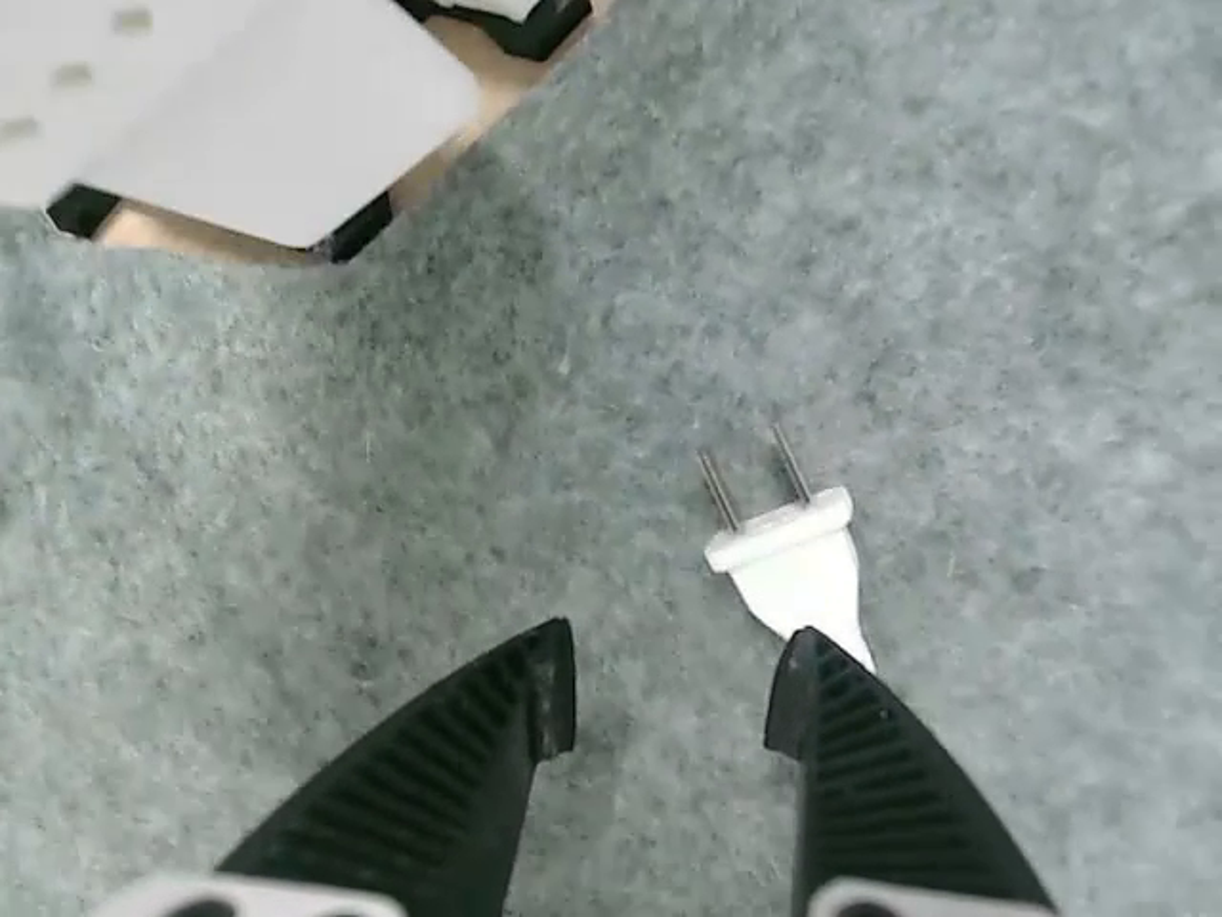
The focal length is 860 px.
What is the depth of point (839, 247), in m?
0.140
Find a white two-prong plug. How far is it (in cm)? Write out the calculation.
Pixel: (791, 558)
Opposite edges: (708, 565), (852, 545)
Size in pixels = sqrt((852 - 708)**2 + (565 - 545)**2) = 145 px
Actual size ~ 2.4 cm
Distance from the camera = focal length * actual size / size in pixels = 860 * 2.4 / 145 = 14.2 cm
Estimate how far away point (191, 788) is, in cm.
18.5
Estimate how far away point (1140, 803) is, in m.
0.141
